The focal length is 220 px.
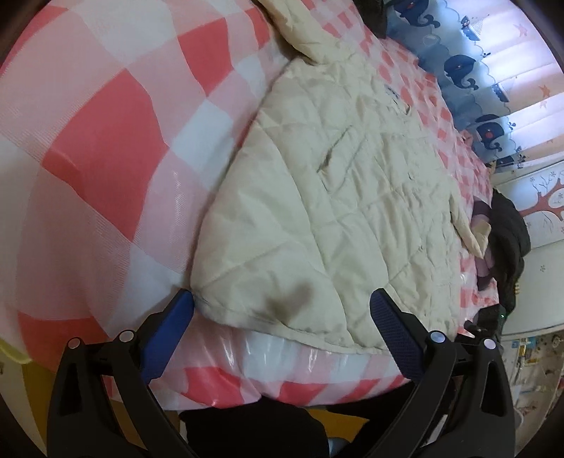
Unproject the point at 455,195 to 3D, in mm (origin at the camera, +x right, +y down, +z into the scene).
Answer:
(492, -97, 452)

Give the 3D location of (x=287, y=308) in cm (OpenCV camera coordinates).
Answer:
(0.5, 5.0, 13.0)

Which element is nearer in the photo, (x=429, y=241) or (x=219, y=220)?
(x=219, y=220)

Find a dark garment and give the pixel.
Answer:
(508, 242)

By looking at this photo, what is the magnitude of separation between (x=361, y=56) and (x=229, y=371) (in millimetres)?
651

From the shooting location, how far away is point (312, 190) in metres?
0.18

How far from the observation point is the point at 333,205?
0.676 ft

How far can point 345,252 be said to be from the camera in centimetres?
20.5

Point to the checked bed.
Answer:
[105,148]

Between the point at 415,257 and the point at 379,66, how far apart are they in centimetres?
58.8

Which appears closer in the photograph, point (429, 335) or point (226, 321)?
point (429, 335)

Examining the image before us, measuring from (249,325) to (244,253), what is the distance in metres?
0.04

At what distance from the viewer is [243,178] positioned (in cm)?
13.8

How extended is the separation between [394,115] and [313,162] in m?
0.37

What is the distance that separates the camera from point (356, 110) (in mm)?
272

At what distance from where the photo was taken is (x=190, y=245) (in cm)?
13.0

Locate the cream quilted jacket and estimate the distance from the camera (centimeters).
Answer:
[335,218], 20.4 centimeters

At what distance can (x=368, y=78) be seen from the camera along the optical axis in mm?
367

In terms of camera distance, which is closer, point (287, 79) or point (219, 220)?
point (219, 220)

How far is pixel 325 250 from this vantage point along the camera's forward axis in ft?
0.62
